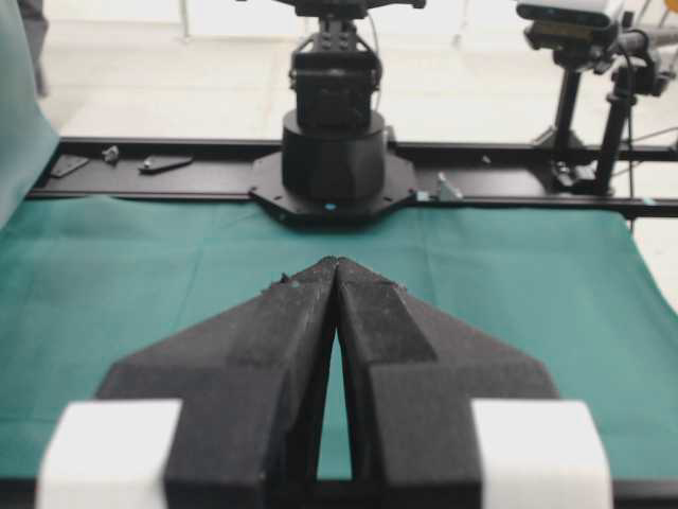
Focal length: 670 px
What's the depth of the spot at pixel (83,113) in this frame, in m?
2.606 m
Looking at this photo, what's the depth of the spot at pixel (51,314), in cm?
53.5 cm
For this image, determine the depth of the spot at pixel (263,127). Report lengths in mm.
2563 mm
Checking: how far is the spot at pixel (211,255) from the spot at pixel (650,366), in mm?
390 mm
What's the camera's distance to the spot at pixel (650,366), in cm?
54.5 cm
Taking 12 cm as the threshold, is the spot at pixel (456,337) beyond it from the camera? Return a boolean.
false
